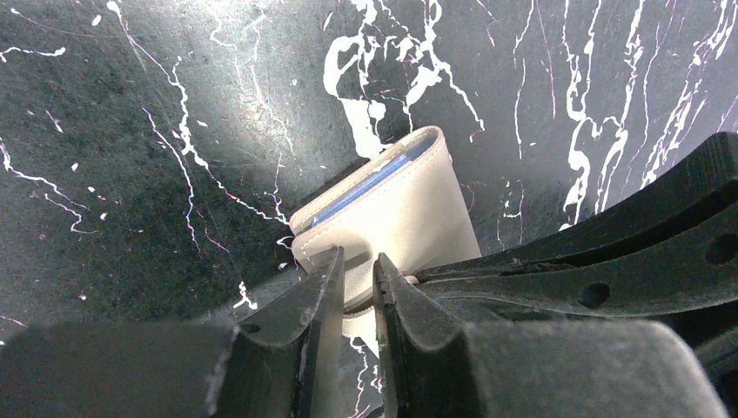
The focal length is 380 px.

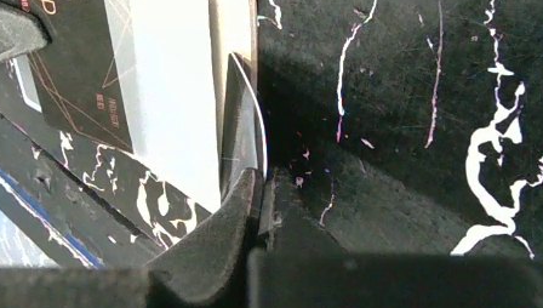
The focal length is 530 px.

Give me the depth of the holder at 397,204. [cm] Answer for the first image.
The depth of the holder at 397,204 is 15.1 cm.
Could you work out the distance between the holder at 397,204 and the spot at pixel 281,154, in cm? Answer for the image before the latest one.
The distance of the holder at 397,204 from the spot at pixel 281,154 is about 4.9 cm.
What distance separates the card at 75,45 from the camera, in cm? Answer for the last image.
The distance between the lens and the card at 75,45 is 21.3 cm.
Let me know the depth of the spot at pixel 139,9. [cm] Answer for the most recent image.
The spot at pixel 139,9 is at a depth of 18.4 cm.
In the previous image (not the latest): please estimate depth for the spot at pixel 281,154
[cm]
Looking through the camera, the spot at pixel 281,154 is about 13.6 cm away.
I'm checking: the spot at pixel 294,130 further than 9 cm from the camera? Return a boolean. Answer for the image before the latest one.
True
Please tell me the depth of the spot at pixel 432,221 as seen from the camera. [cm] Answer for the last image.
In camera coordinates, the spot at pixel 432,221 has a depth of 15.5 cm.
